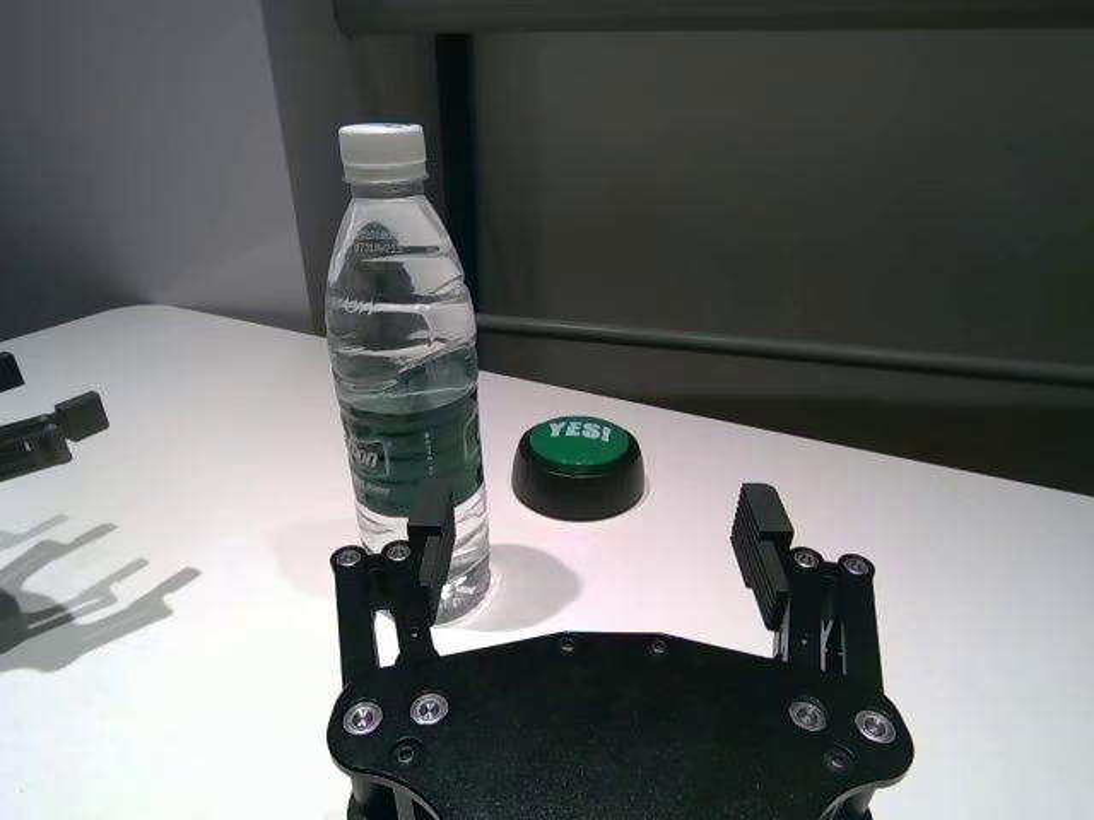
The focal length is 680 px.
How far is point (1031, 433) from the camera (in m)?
0.88
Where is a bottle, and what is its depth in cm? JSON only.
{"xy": [400, 315], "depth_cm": 26.8}
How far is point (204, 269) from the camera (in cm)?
74.6
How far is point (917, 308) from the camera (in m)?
0.86
